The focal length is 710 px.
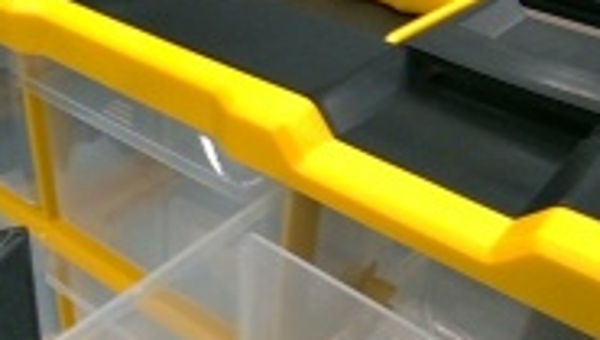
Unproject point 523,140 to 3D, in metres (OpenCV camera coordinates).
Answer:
(0.061, -0.008, 0.195)

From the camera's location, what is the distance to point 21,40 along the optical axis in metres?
0.233

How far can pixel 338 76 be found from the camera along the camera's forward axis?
0.656ft

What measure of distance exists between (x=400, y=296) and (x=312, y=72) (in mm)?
67

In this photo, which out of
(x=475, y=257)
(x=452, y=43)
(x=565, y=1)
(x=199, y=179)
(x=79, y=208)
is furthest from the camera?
(x=565, y=1)

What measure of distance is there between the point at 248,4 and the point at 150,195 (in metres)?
0.073

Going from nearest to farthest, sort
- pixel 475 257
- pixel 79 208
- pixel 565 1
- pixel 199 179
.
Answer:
1. pixel 475 257
2. pixel 199 179
3. pixel 79 208
4. pixel 565 1

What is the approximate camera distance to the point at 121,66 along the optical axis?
0.691ft

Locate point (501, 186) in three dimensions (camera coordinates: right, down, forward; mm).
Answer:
(49, 4, 174)

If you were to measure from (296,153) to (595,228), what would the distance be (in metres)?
0.071

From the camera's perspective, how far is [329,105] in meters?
0.189

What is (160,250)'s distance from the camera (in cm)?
25.4

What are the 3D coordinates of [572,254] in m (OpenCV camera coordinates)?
(0.055, 0.017, 0.143)

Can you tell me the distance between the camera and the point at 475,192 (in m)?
0.171

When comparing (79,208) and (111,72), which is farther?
(79,208)

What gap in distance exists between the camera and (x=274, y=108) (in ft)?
0.595

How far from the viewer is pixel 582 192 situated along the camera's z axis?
0.526 ft

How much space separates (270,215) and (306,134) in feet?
0.077

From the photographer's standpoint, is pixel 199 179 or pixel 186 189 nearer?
pixel 199 179

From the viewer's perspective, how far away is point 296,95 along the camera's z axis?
18.7 centimetres

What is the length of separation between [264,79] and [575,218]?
9.0cm

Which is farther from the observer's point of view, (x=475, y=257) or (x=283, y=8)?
(x=283, y=8)

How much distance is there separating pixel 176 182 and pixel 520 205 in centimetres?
11.1
